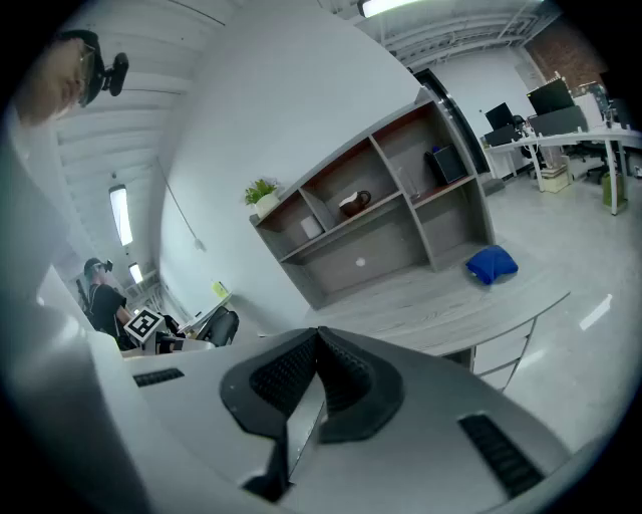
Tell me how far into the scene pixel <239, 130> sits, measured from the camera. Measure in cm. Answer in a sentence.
The distance between the camera and pixel <239, 130> comes out to 69.4 centimeters.

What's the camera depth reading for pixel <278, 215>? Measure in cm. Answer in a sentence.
From the lens, pixel <278, 215> is about 79.4 centimeters away.

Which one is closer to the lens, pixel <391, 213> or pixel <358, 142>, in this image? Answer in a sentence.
The nearer to the camera, of pixel <391, 213> and pixel <358, 142>, is pixel <358, 142>.

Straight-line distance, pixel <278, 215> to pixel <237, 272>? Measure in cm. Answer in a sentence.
The straight-line distance between pixel <278, 215> and pixel <237, 272> is 79.9 centimeters.

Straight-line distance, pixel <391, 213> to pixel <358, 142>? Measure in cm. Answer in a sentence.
Measured point to point, pixel <391, 213> and pixel <358, 142> are 32.1 centimeters apart.

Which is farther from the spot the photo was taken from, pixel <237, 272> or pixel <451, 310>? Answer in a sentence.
Of pixel <237, 272> and pixel <451, 310>, the camera is farther from pixel <237, 272>.

